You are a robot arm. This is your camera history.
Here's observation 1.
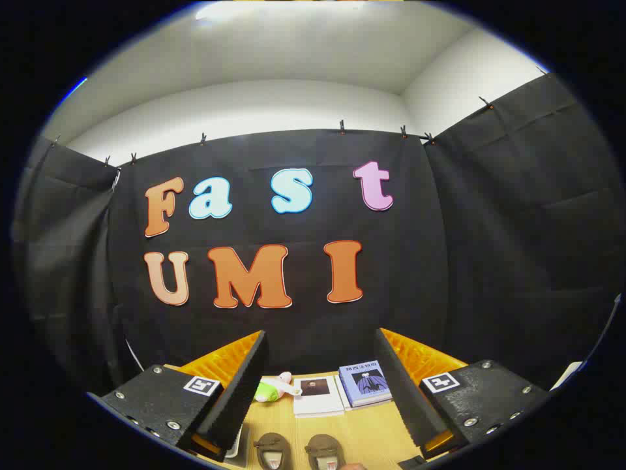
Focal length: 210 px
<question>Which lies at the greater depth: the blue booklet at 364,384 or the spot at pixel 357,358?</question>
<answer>spot at pixel 357,358</answer>
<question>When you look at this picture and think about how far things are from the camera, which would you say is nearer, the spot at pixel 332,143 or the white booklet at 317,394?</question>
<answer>white booklet at 317,394</answer>
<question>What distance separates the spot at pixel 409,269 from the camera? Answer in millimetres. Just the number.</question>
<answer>902</answer>
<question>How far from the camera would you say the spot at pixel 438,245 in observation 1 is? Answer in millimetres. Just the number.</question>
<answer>930</answer>
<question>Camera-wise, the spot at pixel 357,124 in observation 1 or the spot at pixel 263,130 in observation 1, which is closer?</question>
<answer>spot at pixel 263,130 in observation 1</answer>
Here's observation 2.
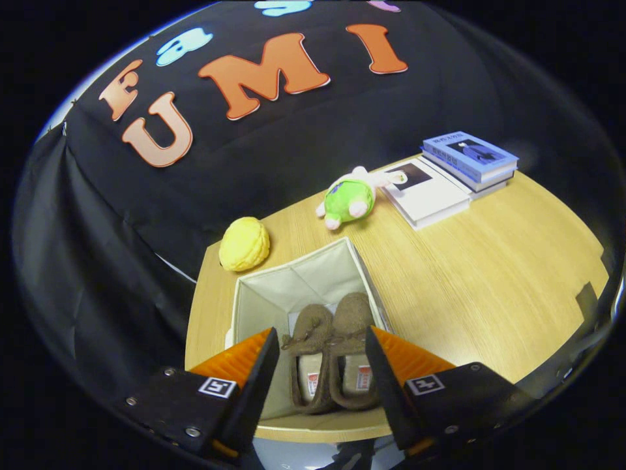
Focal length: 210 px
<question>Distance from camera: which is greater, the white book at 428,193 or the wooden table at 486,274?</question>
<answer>white book</answer>
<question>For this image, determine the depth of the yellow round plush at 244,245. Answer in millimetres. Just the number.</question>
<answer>522</answer>
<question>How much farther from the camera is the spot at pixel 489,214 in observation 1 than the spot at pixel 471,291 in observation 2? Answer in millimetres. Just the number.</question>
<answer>423</answer>
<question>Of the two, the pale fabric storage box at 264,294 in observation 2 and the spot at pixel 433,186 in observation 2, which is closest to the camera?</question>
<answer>pale fabric storage box at 264,294 in observation 2</answer>
